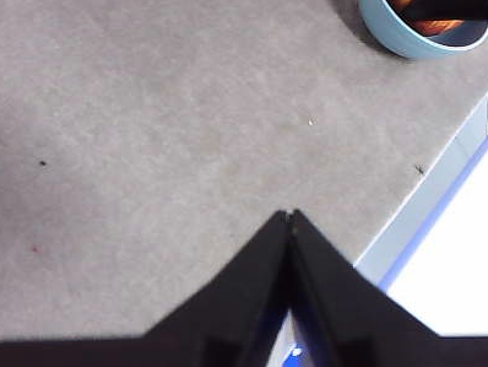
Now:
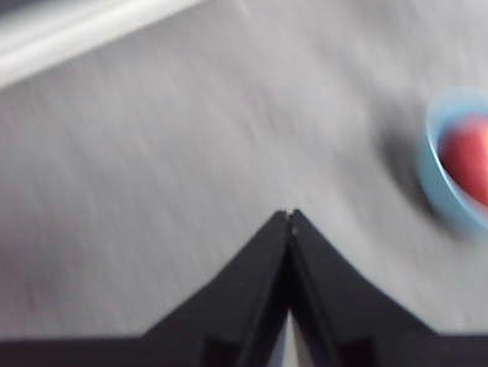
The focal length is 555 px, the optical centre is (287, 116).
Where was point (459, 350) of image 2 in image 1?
on the gripper
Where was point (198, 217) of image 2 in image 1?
[126, 28]
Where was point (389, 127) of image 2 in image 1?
out of view
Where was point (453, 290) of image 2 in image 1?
[382, 115]
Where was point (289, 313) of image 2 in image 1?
on the gripper
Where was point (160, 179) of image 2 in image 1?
out of view
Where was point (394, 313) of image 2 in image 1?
on the gripper
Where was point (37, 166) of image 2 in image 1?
out of view
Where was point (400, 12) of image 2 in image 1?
out of view
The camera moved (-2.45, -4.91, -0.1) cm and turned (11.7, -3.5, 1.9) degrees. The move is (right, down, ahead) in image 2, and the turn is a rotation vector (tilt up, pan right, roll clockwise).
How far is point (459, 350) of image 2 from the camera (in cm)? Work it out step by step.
In image 1: it moves with the camera, so can't triangulate
Depth by eye: about 5.5 cm
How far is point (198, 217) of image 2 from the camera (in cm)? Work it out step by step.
In image 1: (126, 28)
Lens distortion: small
Corrected for the turn = (126, 28) rotated by (-11.7, 3.5, -1.9) degrees = (163, 147)
Shift in y = 147 - 217 = -70 px
Pixels from centre = 147 - 116 = 31 px
Depth = (focal length * move down - pixels from centre * move ahead) / shift = (555 * (-4.91) - 31 * (-0.1)) / (-70) = (-2725.05 - (-3.1)) / (-70) = -2721.95 / (-70) = 38.9 cm
